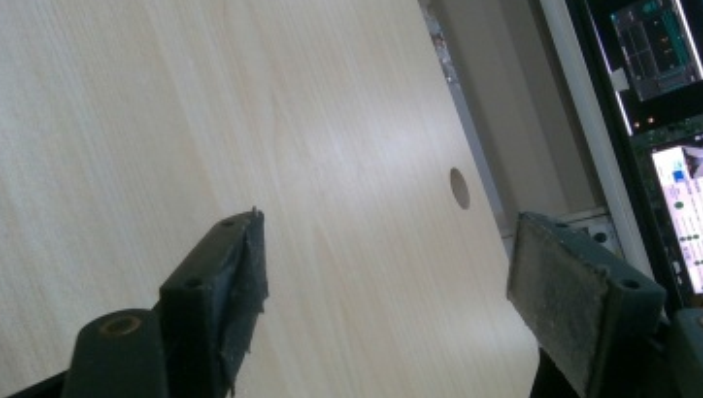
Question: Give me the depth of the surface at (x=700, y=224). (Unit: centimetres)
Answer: 149.5

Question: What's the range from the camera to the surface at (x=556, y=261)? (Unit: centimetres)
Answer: 8.5

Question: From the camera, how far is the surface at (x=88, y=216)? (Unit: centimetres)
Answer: 16.3

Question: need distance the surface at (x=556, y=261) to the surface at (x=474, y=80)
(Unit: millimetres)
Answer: 1805

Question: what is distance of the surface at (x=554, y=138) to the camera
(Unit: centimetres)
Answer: 167.3

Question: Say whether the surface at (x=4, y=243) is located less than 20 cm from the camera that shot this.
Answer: Yes.

